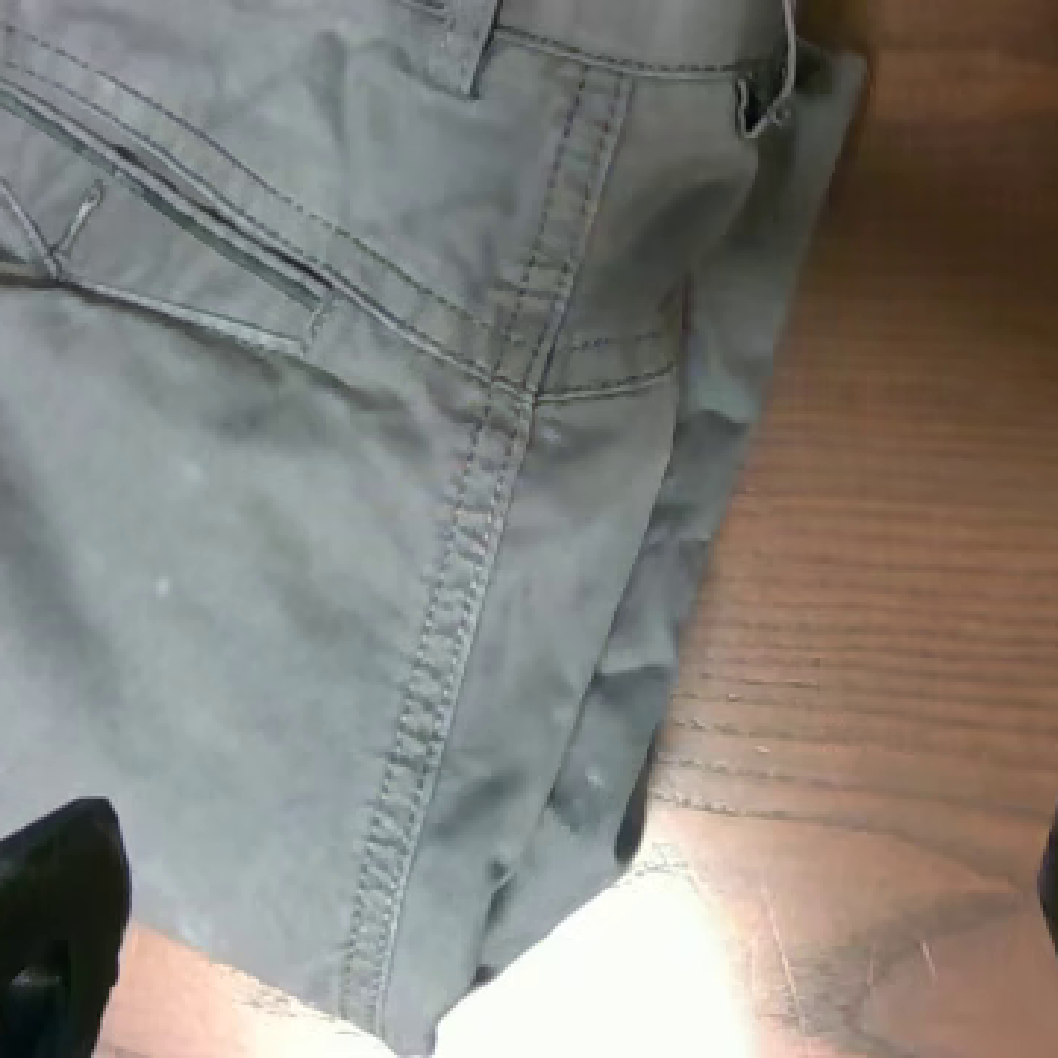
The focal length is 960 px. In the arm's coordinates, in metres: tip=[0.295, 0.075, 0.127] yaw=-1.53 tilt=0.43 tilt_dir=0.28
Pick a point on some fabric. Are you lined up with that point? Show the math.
Fabric: at (195, 436)
Going straight down, the gripper lands at: (639, 667)
Error right in the picture: about -0.106 m
Error up in the picture: about 0.054 m
Picture right, in the arm's axes = (cos(yaw), sin(yaw)) = (cos(-1.53), sin(-1.53)) = (0.041, -0.999)
Picture up, in the arm's axes = (-sin(yaw), cos(yaw)) = (0.999, 0.041)
Move = error right * picture right + error up * picture up = -0.106 * (0.041, -0.999) + 0.054 * (0.999, 0.041) = (0.050, 0.108) m
Goal = tip + move = (0.295, 0.075) + (0.050, 0.108) = (0.345, 0.183) m
Distance to move = sqrt(0.050^2 + 0.108^2) = 0.119 m
Lined up (within 0.02 m)? 0.119 >= 0.02, so no
